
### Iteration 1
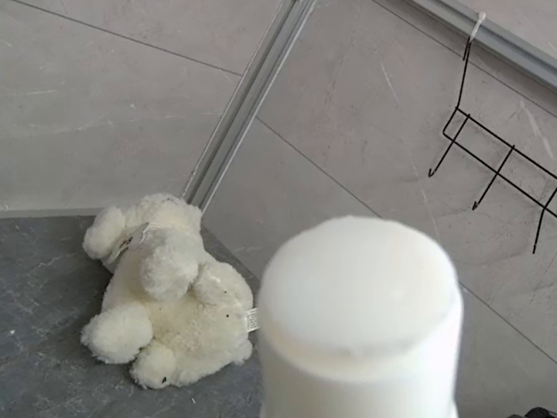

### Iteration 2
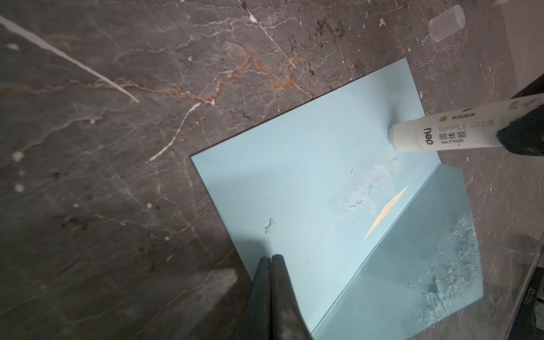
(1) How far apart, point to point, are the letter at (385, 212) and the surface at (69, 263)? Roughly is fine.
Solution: About 7 inches, straight-line.
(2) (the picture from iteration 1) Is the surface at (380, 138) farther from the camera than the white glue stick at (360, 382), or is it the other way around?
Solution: Farther: the surface at (380, 138)
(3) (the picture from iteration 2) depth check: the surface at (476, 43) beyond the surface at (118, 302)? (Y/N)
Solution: Y
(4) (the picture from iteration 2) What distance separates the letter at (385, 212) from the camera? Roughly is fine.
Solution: I'd estimate 6 inches.
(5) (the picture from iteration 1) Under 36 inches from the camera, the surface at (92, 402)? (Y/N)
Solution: Y
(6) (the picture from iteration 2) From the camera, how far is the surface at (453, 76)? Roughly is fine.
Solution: The camera is 10 inches from the surface at (453, 76).
